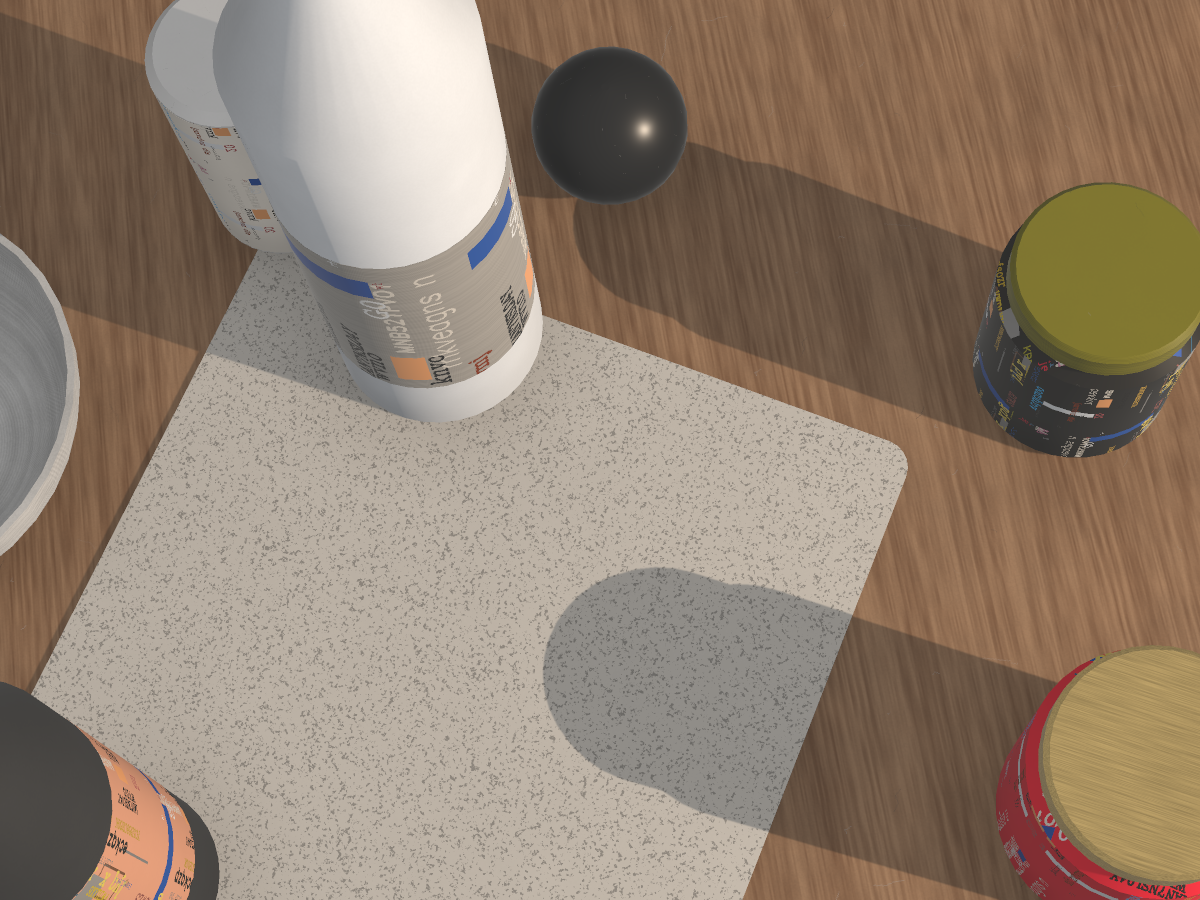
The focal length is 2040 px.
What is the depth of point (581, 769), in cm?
81.2
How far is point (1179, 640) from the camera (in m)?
0.817
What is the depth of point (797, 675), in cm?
81.9
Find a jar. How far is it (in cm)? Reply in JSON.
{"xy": [1089, 319], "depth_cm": 75.6}
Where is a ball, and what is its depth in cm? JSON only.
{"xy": [609, 125], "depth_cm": 83.9}
